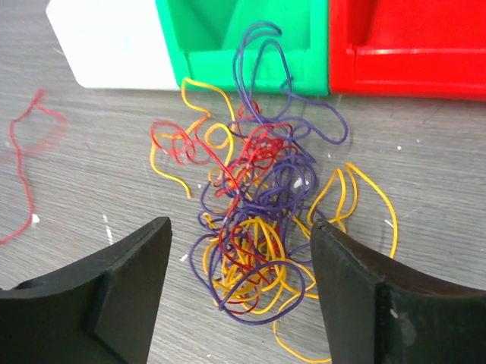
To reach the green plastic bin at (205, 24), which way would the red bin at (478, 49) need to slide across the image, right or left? Left.
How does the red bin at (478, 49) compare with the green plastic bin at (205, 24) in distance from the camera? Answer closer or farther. Closer.
